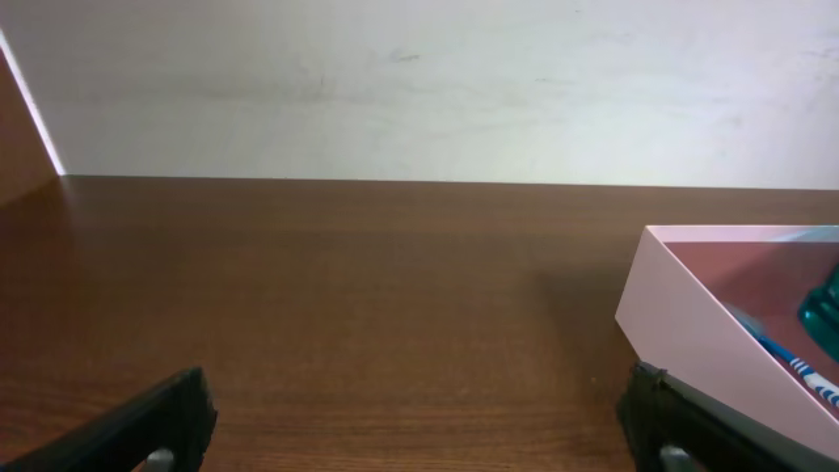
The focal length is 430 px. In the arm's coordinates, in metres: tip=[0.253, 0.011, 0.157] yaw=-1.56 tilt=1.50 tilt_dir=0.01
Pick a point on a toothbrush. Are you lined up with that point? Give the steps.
Toothbrush: at (817, 382)
Spot straight below the gripper: below the image
Error right in the image ≈ 0.283 m
Error up in the image ≈ 0.140 m
Image right, in the arm's axes = (cos(yaw), sin(yaw)) = (cos(-1.56), sin(-1.56)) = (0.011, -1.000)
Image up, in the arm's axes = (-sin(yaw), cos(yaw)) = (1.000, 0.011)
Move = error right × image right + error up × image up = 0.283 × (0.011, -1.000) + 0.140 × (1.000, 0.011) = (0.143, -0.281) m
New position = tip + move = (0.253, 0.011) + (0.143, -0.281) = (0.396, -0.270) m
Length of the move = √(0.143² + (-0.281)²) = 0.315 m
Lined up (within 0.02 m)? 0.315 ≥ 0.02, so no
